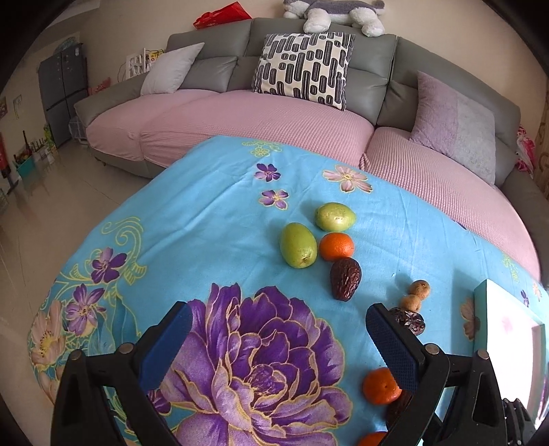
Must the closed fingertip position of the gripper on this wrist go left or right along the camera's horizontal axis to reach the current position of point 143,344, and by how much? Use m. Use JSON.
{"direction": "left", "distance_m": 0.054}

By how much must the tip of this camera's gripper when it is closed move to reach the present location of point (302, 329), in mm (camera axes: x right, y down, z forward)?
(22, 45, 49)

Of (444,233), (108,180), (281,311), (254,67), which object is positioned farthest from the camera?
(108,180)

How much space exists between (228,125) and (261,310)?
503 millimetres

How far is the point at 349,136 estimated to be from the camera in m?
0.512

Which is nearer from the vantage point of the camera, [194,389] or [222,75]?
[194,389]

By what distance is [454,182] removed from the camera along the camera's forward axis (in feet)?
1.321

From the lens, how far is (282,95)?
675mm

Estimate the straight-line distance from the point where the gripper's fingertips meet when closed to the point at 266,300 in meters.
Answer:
0.069

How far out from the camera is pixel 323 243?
22.7cm

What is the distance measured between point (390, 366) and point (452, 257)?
287 mm

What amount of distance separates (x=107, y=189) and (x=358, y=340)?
56.73 inches

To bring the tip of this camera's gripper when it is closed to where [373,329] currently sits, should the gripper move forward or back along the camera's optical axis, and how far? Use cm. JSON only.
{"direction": "back", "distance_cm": 3.3}

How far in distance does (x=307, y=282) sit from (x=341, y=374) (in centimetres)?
9.9

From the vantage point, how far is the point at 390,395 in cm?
12.3

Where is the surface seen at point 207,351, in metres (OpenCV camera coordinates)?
(-0.062, 0.094, 0.158)

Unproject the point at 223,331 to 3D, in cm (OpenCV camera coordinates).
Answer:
(-4.8, 8.0, 17.1)

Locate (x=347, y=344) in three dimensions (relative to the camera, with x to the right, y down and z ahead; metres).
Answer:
(0.064, 0.095, 0.173)

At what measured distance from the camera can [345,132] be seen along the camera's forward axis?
51.6 centimetres

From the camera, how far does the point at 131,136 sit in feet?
2.057

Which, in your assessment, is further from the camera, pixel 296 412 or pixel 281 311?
pixel 281 311

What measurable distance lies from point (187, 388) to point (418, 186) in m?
0.529

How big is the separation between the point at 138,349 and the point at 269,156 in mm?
353

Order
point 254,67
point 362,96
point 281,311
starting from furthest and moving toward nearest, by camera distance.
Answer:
point 254,67, point 362,96, point 281,311

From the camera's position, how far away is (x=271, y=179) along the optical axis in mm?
315

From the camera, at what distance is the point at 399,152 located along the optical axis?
47.2 cm

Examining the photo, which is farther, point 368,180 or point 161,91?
point 161,91
